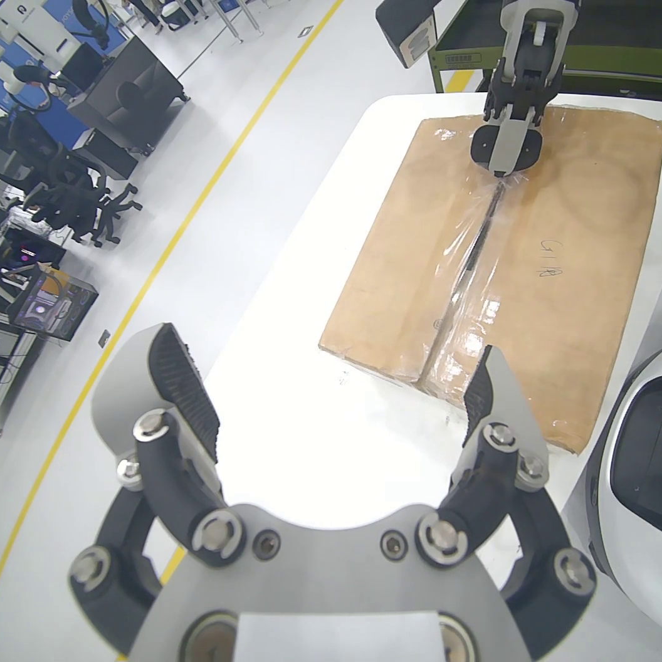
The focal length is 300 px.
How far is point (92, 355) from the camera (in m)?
2.163
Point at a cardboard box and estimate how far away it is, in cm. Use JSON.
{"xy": [549, 288], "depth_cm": 23.8}
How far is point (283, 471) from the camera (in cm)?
47.6
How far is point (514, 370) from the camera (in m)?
0.231
